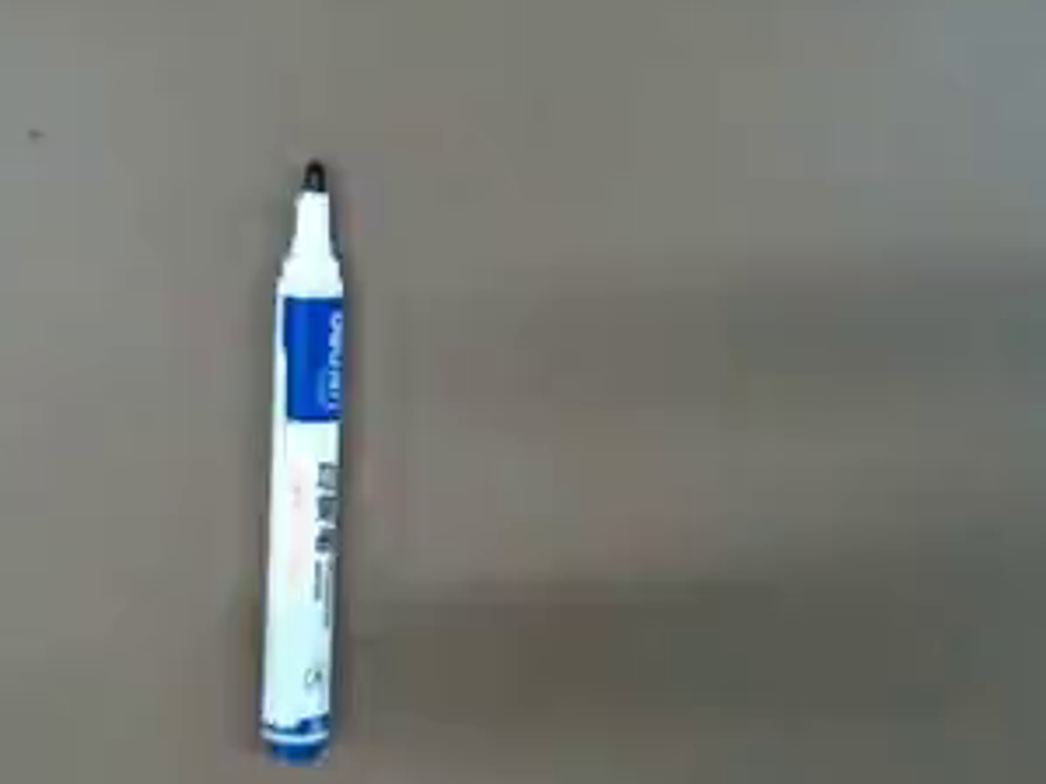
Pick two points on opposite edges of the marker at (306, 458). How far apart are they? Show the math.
Actual size ~ 13.7 cm
Endpoints: (293, 761), (319, 167)
Size in the image = sqrt((319 - 293)**2 + (761 - 167)**2) = 595 px
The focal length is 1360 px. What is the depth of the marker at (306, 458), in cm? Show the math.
Depth = focal length * actual size / size in the image = 1360 * 13.7 / 595 = 31.3 cm
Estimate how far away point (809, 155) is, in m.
0.307
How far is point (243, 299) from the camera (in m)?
0.313
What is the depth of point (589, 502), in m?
0.316
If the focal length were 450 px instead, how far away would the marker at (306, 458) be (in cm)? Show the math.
Depth = focal length * actual size / size in the image = 450 * 13.7 / 595 = 10.4 cm
